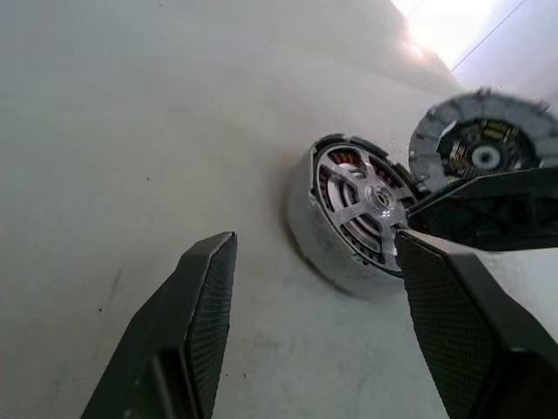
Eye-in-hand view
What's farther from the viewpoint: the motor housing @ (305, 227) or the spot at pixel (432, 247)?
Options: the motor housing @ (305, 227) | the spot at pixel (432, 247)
the motor housing @ (305, 227)
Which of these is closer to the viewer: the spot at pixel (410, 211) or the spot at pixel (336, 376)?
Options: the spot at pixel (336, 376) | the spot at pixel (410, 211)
the spot at pixel (336, 376)
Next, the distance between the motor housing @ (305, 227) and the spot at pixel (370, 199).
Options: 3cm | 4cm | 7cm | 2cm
4cm
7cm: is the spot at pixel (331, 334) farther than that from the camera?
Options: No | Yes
Yes
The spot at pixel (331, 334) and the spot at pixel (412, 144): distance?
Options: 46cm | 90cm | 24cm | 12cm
12cm
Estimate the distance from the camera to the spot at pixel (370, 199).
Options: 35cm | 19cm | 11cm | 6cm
19cm
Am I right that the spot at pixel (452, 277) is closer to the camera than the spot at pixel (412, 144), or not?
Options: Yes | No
Yes
